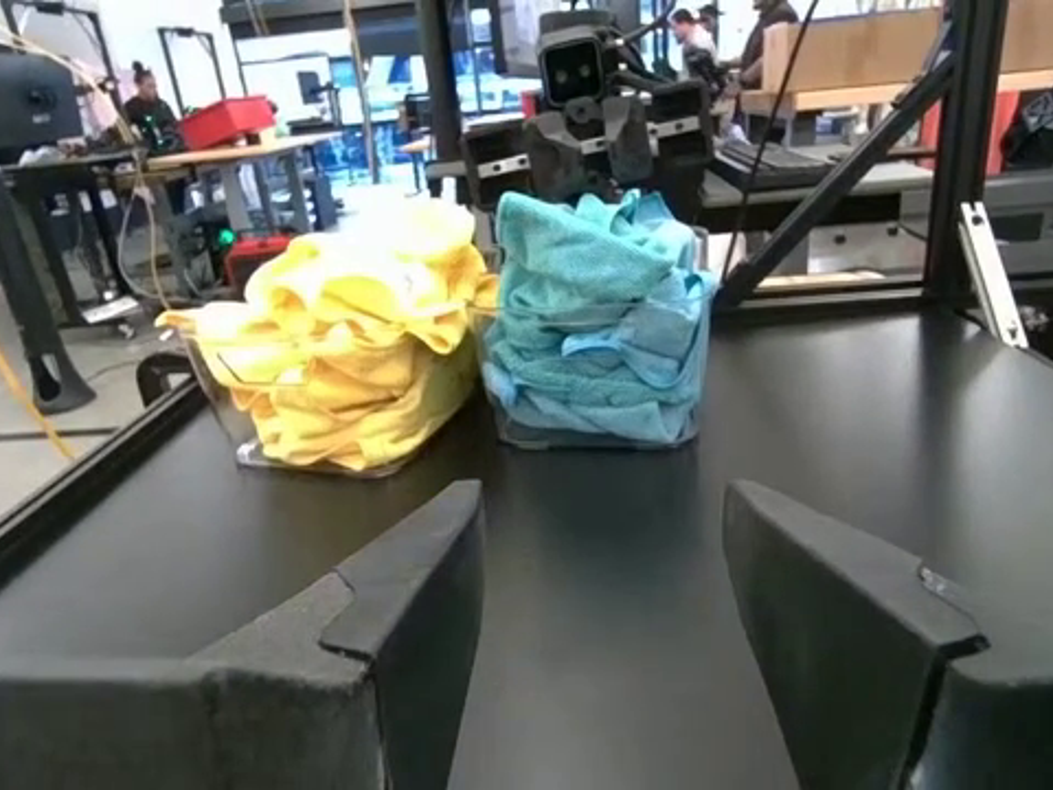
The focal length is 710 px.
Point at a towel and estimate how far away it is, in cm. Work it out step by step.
Pixel: (602, 328)
Endpoints: (585, 431), (611, 204)
Size in the image = √((611 − 585)² + (431 − 204)²) = 228 px
Actual size ≈ 15.1 cm
Depth = focal length × actual size / size in the image = 710 × 15.1 / 228 = 47.0 cm
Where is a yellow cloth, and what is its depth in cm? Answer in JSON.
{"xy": [338, 354], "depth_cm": 45.8}
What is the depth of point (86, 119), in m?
4.013
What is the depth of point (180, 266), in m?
4.397
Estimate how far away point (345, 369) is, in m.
0.472
